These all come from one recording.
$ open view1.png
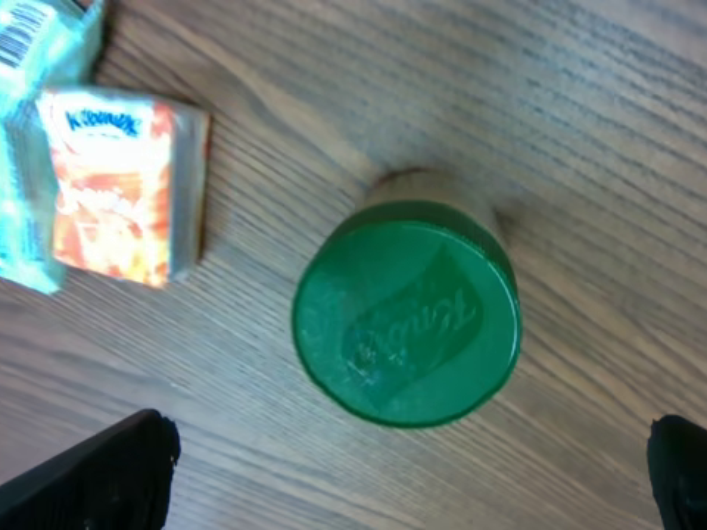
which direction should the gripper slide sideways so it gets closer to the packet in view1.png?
left
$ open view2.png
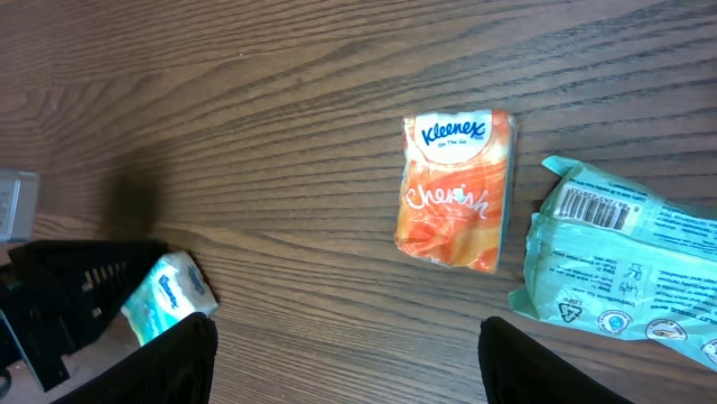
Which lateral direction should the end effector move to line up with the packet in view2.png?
left
